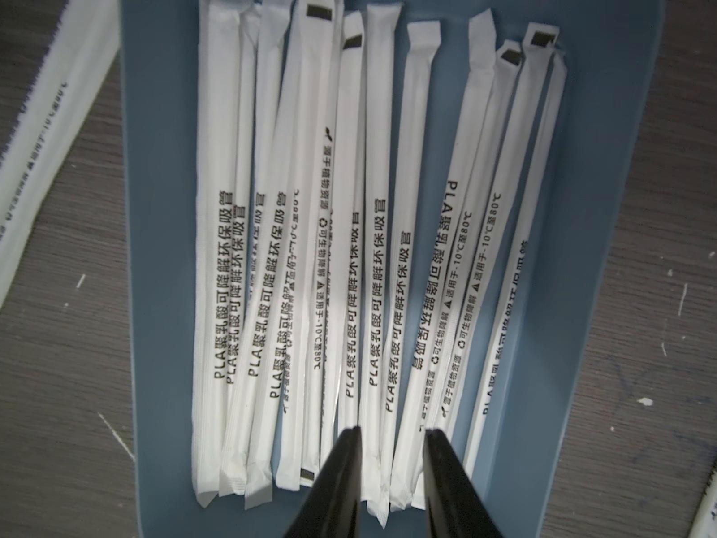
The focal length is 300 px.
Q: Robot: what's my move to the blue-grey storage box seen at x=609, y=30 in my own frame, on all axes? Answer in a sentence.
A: Shift 79mm to the right, 113mm up and 81mm forward.
